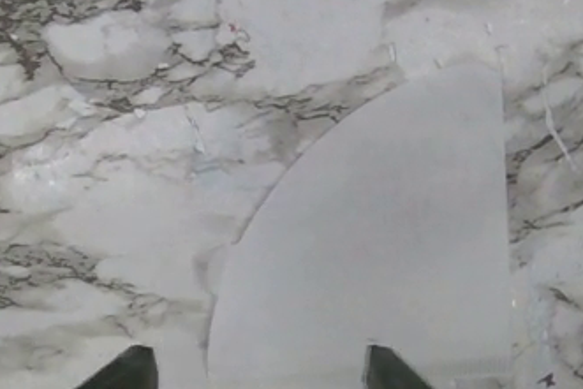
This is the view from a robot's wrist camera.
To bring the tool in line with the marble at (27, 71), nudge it left.
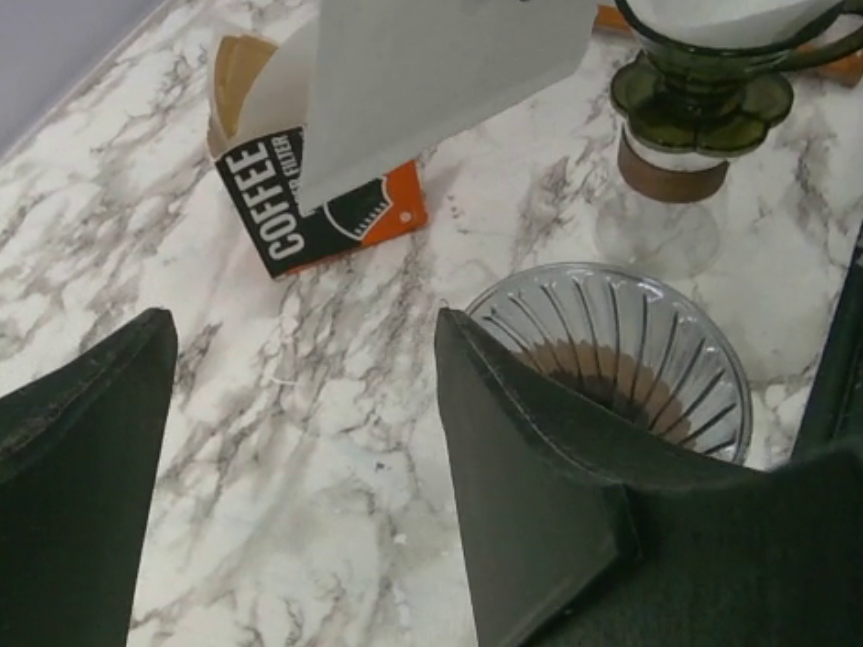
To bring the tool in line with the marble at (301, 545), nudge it left.
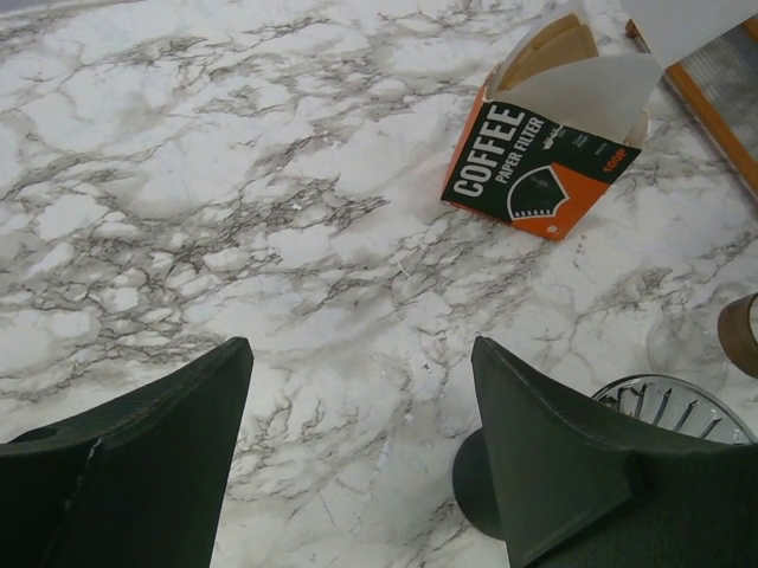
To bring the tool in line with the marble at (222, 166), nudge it left.
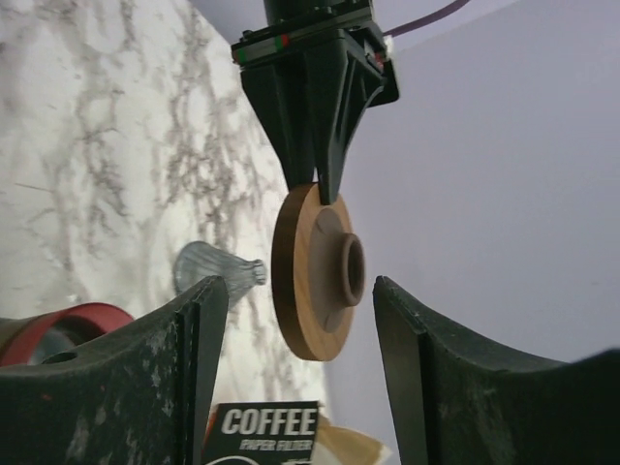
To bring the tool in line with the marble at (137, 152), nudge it left.
